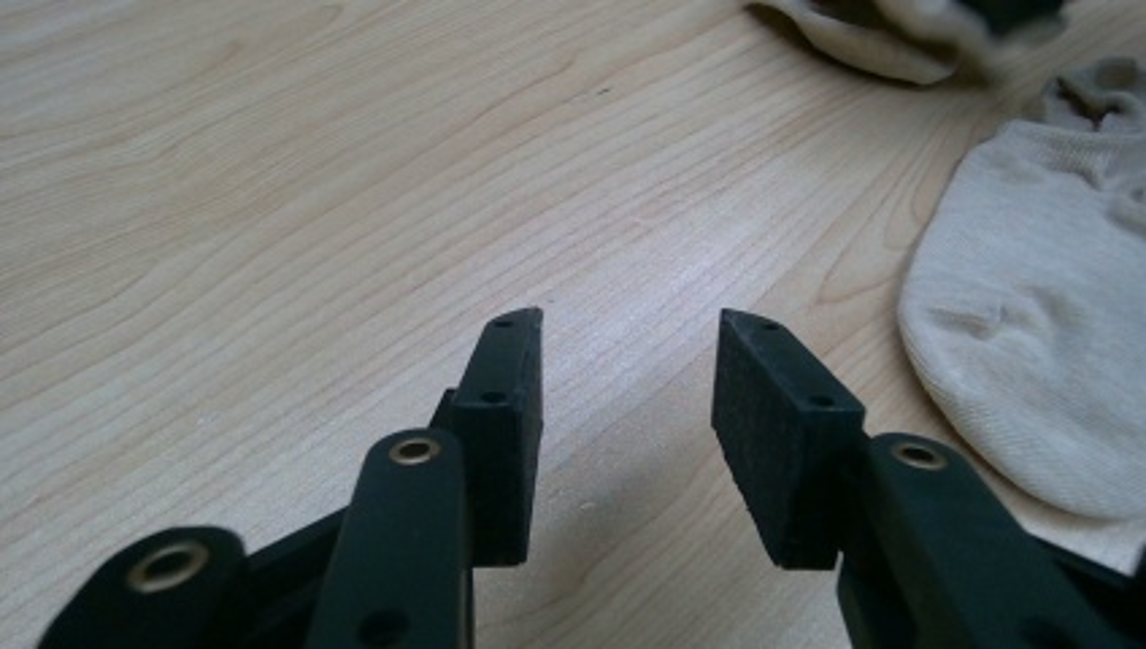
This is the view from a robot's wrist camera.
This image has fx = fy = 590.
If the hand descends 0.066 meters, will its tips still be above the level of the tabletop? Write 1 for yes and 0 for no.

0

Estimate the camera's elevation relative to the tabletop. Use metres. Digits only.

0.132

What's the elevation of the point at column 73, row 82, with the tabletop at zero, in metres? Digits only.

0.000

